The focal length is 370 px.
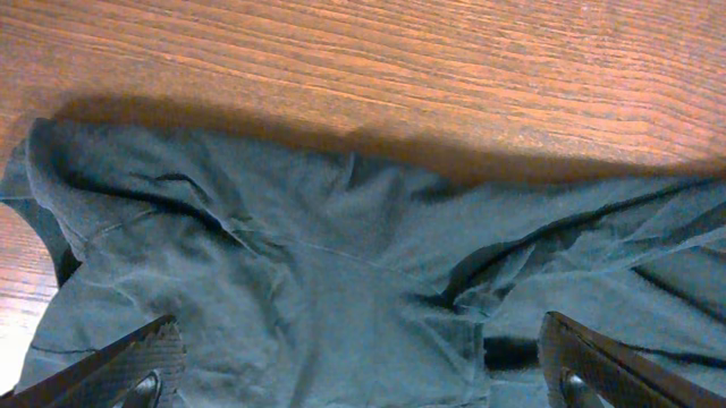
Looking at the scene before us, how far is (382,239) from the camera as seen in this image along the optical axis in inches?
8.44

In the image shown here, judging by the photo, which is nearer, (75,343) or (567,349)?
(567,349)

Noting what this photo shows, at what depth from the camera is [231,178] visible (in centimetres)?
21.2

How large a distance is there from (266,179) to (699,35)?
0.884ft

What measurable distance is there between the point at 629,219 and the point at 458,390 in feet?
0.494

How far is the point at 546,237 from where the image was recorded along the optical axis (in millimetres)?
218

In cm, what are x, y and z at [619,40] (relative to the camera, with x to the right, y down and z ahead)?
(15.2, -9.7, 21.6)

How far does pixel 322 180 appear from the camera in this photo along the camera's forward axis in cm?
21.1

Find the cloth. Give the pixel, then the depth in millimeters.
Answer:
[340,261], 222 millimeters

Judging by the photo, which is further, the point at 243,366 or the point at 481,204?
the point at 243,366

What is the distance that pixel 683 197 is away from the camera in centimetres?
22.6

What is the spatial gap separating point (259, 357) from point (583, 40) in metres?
0.280

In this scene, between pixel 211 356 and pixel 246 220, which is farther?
pixel 211 356

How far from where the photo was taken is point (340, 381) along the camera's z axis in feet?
0.793

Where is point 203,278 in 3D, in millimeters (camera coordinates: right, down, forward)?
(-97, 45, 222)

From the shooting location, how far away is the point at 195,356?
236mm

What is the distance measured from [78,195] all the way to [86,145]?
1.21 inches

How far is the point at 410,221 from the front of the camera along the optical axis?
0.686 ft
